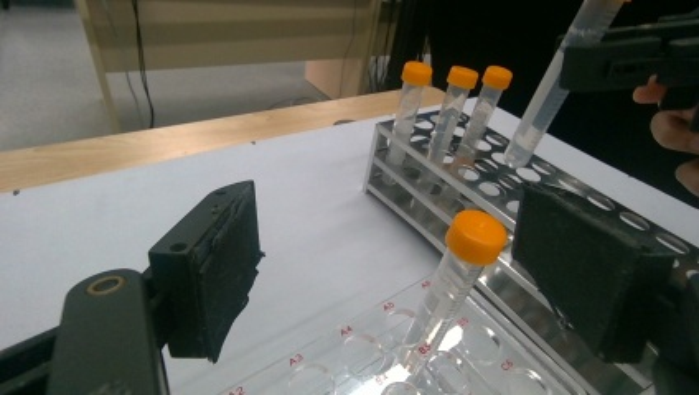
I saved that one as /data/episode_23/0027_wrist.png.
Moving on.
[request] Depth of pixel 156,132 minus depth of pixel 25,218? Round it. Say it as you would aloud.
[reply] fifteen centimetres
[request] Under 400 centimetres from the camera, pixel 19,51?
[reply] yes
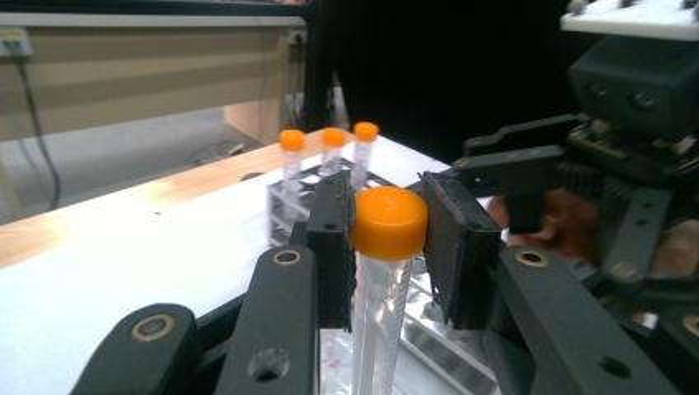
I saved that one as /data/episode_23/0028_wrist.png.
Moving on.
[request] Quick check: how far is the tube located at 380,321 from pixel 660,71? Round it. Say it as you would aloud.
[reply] thirteen centimetres
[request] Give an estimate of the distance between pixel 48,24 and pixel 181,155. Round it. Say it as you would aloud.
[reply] ninety centimetres
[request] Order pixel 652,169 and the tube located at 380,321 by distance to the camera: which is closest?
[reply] the tube located at 380,321
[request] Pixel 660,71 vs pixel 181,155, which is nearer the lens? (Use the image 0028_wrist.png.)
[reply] pixel 660,71
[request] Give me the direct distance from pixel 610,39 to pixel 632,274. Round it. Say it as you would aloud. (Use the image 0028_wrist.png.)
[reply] nine centimetres
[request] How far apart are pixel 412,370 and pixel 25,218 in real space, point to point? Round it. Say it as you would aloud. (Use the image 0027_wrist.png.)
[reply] twenty-nine centimetres
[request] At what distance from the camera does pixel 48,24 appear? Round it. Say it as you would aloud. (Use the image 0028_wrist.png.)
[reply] one hundred eleven centimetres
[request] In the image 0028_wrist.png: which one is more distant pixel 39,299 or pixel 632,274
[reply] pixel 39,299
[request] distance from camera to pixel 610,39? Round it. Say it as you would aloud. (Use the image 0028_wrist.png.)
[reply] fourteen centimetres
